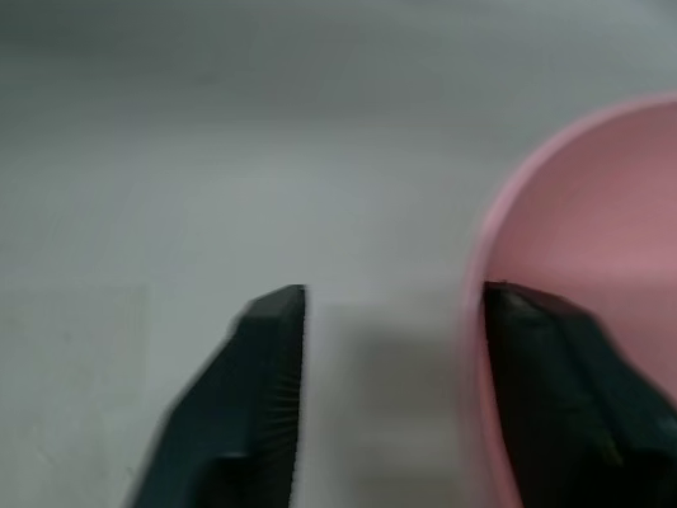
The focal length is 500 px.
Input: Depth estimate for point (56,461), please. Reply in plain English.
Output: Approximately 121 millimeters.
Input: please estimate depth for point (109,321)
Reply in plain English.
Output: The depth is 136 millimeters.
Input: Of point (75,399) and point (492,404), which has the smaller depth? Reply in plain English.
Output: That's point (492,404).
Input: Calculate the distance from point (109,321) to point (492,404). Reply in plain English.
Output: Looks like 101 millimeters.
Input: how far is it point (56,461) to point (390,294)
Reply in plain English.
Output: Roughly 90 millimeters.
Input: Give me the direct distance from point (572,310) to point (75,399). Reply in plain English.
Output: roughly 117 millimeters
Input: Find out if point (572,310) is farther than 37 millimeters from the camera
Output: Yes.
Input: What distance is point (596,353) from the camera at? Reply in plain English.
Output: 67 millimeters.
